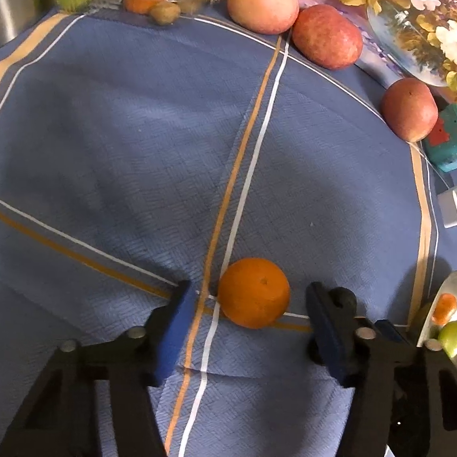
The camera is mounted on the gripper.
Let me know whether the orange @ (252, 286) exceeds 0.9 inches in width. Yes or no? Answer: Yes
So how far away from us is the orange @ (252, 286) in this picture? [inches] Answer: In this image, the depth of the orange @ (252, 286) is roughly 4.3 inches.
